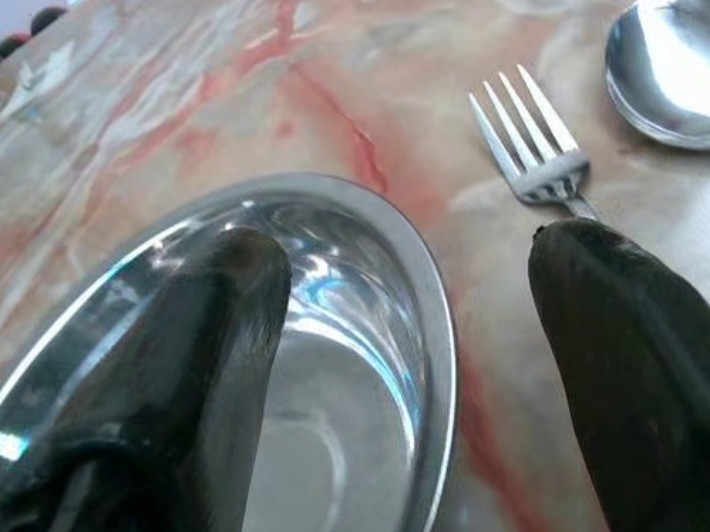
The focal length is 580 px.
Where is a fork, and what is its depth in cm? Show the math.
Position in the image: (545, 177)
Opposite edges: (502, 173), (569, 133)
Size in pixels = √((569 - 502)² + (173 - 133)²) = 78 px
Actual size ≈ 2.4 cm
Distance from the camera = focal length × actual size / size in pixels = 580 × 2.4 / 78 = 17.8 cm
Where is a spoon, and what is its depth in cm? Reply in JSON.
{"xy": [690, 68], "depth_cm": 14.9}
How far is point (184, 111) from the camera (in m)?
0.351
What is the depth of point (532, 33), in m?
0.222
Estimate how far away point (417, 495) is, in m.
0.093
